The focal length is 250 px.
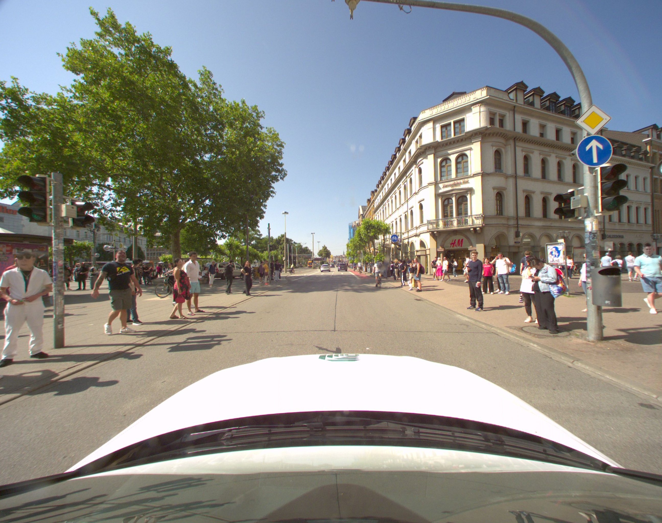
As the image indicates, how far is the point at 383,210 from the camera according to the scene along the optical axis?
47.9 m

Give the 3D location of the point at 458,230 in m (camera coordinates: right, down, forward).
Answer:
(11.62, -2.73, 23.48)

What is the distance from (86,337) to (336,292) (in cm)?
939

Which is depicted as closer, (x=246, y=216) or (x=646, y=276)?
(x=646, y=276)

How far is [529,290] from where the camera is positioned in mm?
5856

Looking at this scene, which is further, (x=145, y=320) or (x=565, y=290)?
(x=145, y=320)

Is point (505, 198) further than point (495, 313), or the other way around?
point (505, 198)

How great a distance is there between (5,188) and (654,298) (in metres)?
33.0

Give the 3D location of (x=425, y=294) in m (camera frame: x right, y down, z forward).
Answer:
(4.34, 1.62, 11.94)

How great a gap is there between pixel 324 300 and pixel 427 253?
1846cm

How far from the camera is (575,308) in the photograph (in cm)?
732

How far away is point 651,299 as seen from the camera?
315 inches

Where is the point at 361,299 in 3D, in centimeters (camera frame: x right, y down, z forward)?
(107, 163, 1049)

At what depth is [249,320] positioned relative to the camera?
683cm

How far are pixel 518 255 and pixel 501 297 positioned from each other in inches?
687

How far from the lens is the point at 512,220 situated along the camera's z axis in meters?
23.1

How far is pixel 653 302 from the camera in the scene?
765 centimetres

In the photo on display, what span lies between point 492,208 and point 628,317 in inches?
739

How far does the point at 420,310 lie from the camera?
8.10m

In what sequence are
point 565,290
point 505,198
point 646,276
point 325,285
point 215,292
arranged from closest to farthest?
point 565,290 < point 646,276 < point 215,292 < point 325,285 < point 505,198

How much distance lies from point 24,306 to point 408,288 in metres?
13.7

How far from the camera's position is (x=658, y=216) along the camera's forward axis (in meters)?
32.2

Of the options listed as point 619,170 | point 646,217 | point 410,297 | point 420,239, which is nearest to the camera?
point 619,170
